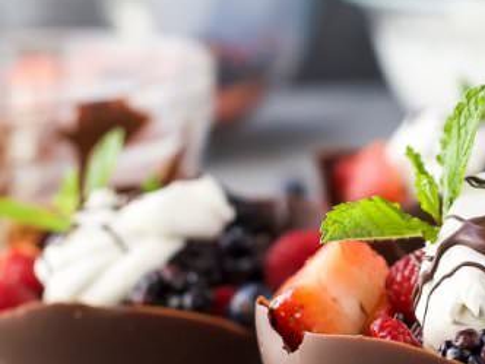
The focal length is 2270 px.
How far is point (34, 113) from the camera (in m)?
0.778
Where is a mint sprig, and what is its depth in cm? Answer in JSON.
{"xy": [425, 183], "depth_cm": 53.6}
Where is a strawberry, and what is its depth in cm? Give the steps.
Position in the image: (330, 293)
Edges: (276, 331), (382, 258)
Size in the image = sqrt((382 - 276)^2 + (331 - 258)^2) = 129 px
Physical size: about 3.0 cm
Distance = focal length * physical size / size in the image = 2270 * 3.0 / 129 = 52.8 cm
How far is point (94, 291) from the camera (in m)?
0.607
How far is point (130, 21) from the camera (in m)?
0.925
